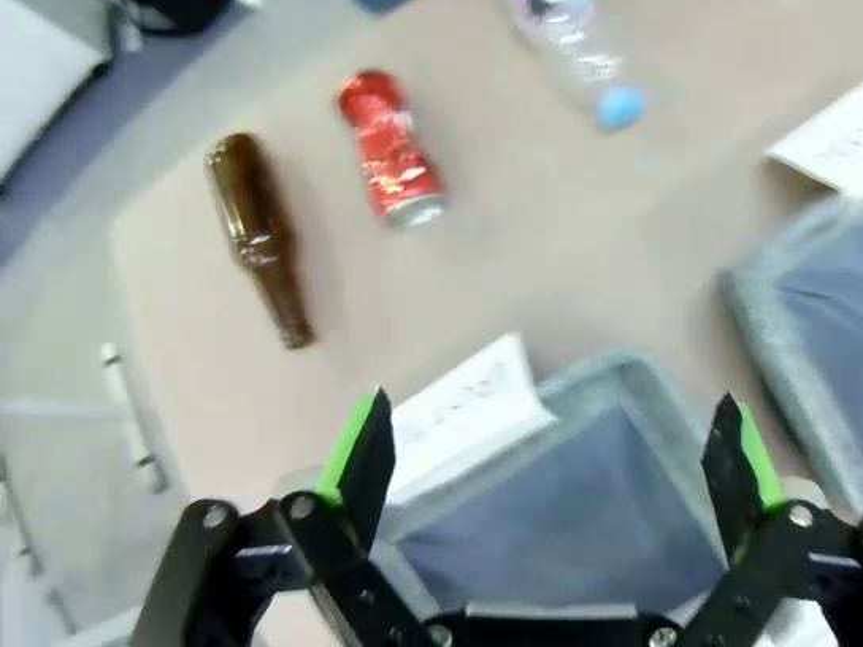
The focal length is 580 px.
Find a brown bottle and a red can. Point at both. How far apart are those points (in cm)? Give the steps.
Brown bottle: at (251, 206), depth ≈ 43.7 cm
Red can: at (403, 183), depth ≈ 41.9 cm
Offset across the image ≈ 13.3 cm
Depth offset = 43.7 - 41.9 = 1.8 cm
Total distance = √(offset across the image² + depth offset²) = √(13.3² + 1.8²) = 13.4 cm
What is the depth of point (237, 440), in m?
0.462
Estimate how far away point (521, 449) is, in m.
0.411
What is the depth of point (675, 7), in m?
0.443
